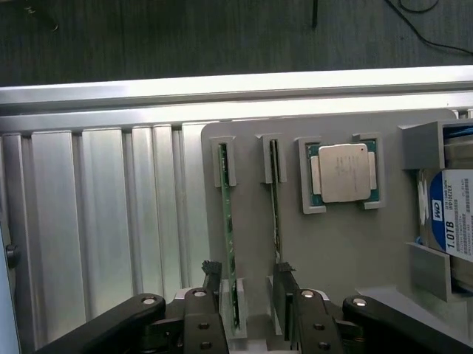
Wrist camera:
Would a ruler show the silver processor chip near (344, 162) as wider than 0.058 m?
no
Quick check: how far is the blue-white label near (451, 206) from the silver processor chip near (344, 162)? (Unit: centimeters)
7.5
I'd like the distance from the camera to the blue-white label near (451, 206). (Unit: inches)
7.7
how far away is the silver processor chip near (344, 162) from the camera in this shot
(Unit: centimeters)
21.7
